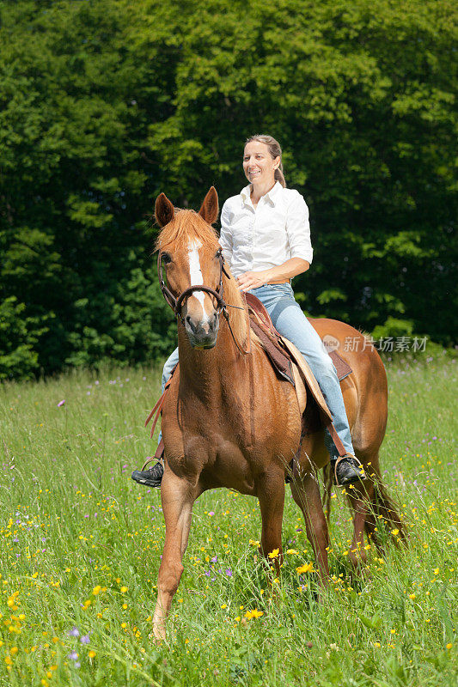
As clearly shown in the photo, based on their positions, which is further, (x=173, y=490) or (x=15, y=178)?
(x=15, y=178)

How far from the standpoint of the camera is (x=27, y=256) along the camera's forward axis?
33031mm

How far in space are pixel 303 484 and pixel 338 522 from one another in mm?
1773

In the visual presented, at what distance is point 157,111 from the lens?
39.7 meters

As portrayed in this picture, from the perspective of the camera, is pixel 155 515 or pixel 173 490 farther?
pixel 155 515

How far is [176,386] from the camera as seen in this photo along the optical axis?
25.2 ft

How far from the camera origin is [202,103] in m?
37.8

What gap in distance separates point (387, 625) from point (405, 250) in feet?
105

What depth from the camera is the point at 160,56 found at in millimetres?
38344

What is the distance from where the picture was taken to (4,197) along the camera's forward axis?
34812 millimetres

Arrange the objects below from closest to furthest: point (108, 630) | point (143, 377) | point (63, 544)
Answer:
1. point (108, 630)
2. point (63, 544)
3. point (143, 377)

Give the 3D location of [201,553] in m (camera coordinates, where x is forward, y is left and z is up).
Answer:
(9.30, 0.19, -1.48)

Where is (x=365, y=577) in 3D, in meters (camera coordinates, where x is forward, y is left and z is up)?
(8.44, -0.87, -1.49)

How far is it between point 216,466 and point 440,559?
1.42m

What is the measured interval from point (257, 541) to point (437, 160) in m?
30.2

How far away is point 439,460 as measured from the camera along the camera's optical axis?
1284 centimetres

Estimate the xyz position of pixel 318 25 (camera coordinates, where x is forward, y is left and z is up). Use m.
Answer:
(34.94, -2.36, 8.41)

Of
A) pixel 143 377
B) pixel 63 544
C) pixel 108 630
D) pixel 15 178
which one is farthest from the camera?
pixel 15 178

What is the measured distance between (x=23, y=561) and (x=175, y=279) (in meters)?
3.23

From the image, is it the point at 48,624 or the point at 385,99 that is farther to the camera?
the point at 385,99

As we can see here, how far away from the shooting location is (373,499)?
10992mm

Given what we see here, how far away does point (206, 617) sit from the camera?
6.54 metres

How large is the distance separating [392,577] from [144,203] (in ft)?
110
